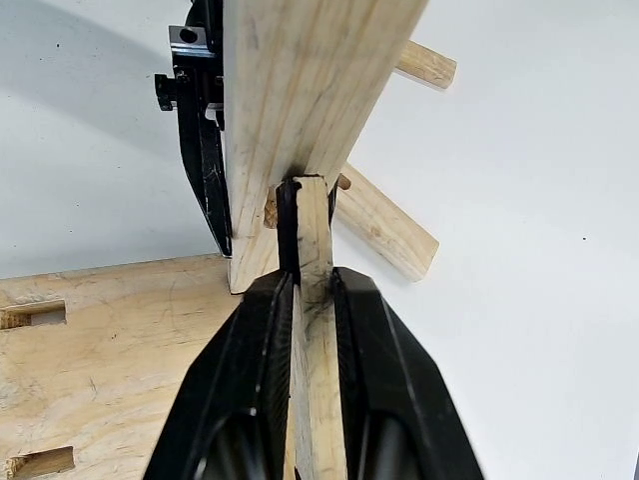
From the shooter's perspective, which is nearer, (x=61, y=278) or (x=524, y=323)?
(x=61, y=278)

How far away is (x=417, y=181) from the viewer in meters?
0.27

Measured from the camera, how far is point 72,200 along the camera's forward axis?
21.9cm

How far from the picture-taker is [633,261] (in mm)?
296

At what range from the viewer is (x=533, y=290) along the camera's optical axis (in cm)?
27.2

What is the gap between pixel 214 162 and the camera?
13.2cm

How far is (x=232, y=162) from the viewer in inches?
3.94

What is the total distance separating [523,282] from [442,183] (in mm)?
114

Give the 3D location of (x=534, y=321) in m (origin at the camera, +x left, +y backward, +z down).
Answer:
(-0.193, -0.269, 0.055)

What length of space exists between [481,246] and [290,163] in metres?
0.23

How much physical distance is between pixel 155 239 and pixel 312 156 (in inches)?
6.76

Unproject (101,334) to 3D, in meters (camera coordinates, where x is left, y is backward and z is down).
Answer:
(0.141, -0.200, 0.050)

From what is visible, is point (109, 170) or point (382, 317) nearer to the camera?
point (382, 317)

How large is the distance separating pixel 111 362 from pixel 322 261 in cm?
18.3

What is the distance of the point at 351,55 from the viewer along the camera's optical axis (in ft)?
0.23

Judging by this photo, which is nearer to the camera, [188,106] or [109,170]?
[188,106]

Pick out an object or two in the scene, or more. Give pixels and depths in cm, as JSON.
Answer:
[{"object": "tilted leg", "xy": [301, 100], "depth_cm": 7.8}, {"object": "crossbar", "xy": [315, 301], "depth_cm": 9.6}]

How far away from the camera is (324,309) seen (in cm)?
9.7
